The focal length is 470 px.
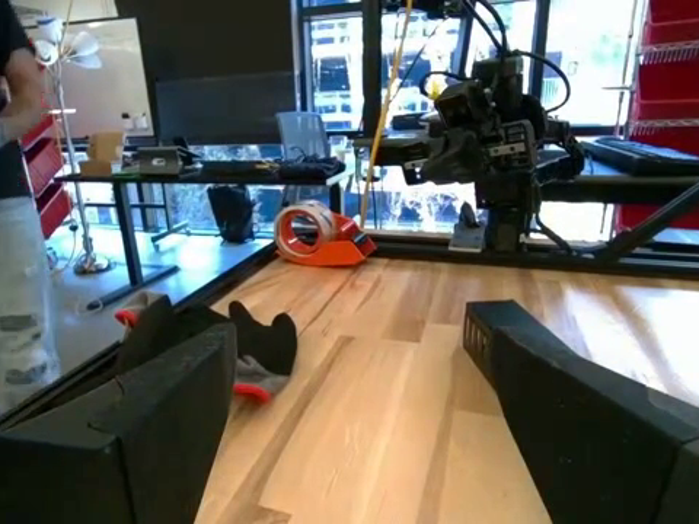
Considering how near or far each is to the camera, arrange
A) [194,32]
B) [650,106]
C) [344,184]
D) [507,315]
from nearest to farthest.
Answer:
[507,315], [344,184], [650,106], [194,32]

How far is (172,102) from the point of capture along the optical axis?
10.646 feet

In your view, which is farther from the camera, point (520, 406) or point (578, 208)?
point (578, 208)

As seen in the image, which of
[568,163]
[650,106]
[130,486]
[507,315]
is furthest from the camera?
[650,106]

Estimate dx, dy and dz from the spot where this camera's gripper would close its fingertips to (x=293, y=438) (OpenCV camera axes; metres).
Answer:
(-0.047, 0.115, 0.247)

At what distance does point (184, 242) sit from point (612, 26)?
3282 millimetres

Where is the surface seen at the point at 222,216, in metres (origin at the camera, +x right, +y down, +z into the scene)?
(-0.953, -0.342, 3.477)

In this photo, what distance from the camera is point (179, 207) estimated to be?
3.67m

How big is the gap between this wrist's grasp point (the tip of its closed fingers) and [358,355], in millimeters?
374

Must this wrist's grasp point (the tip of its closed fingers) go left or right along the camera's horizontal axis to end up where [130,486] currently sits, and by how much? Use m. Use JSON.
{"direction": "left", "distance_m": 0.032}

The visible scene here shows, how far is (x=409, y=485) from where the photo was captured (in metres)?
0.31

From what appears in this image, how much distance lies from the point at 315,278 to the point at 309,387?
0.935 feet

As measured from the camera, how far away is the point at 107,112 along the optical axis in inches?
126.84

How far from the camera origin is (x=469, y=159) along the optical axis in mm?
572

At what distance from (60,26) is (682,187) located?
3119 mm

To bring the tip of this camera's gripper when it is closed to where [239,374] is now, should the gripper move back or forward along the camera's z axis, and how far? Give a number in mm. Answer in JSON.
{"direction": "forward", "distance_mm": 275}

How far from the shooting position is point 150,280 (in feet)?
9.69

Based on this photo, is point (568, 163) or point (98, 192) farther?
point (98, 192)

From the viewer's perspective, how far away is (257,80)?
3.22 meters

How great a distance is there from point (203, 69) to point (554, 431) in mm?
3555

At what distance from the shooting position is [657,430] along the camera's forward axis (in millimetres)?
63

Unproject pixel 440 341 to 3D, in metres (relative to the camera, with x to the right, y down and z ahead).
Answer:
(0.096, 0.084, 0.507)

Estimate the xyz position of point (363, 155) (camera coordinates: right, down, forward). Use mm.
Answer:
(34, -274, 1214)

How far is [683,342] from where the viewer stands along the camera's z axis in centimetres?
50.0

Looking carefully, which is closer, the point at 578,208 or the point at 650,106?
the point at 578,208

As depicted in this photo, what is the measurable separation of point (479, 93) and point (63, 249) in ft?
11.13
